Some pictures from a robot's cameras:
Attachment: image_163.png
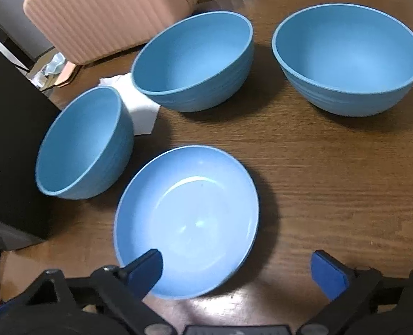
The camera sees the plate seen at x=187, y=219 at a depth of 25.4 centimeters.
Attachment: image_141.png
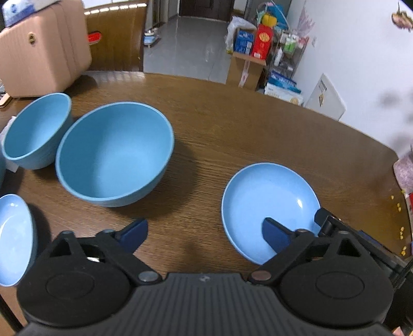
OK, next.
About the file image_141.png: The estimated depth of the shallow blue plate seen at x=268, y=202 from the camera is 26.1 centimeters.
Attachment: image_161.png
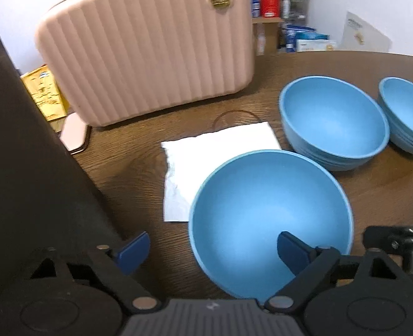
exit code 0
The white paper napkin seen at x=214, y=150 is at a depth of 32.9 centimeters.
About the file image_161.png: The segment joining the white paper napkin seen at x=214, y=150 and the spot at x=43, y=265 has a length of 27.6 centimeters.
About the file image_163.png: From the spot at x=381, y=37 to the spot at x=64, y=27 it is 52.6 centimeters.
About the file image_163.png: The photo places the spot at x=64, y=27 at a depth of 41.7 centimeters.
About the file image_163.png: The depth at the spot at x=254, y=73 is 32.2 centimeters.
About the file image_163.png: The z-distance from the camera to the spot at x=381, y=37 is 22.2 centimeters.
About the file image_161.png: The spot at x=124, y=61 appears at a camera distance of 28.8 centimeters.
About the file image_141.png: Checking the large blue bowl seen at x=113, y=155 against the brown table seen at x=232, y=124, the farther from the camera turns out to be the brown table.
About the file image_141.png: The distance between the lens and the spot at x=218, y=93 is 40.0 centimeters.
